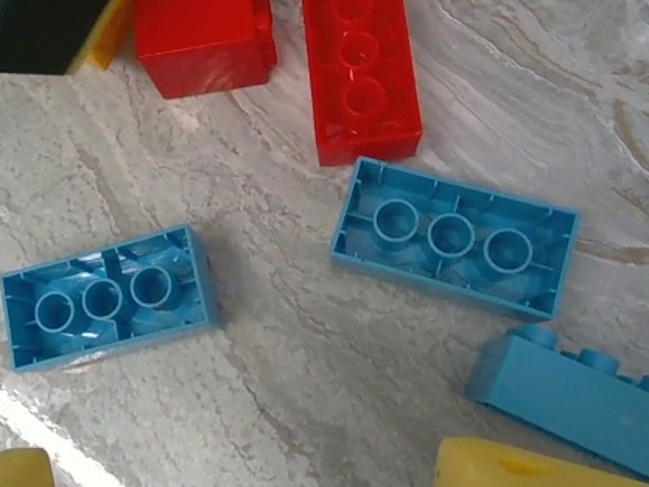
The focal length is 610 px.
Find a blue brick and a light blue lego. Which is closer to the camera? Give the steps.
Blue brick: at (637, 423), depth: about 14.8 cm
Light blue lego: at (495, 249), depth: about 17.5 cm
Comparison: 14.8 < 17.5
Closer to the camera: blue brick
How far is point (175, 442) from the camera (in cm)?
19.6
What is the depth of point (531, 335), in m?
0.159
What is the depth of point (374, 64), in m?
0.187
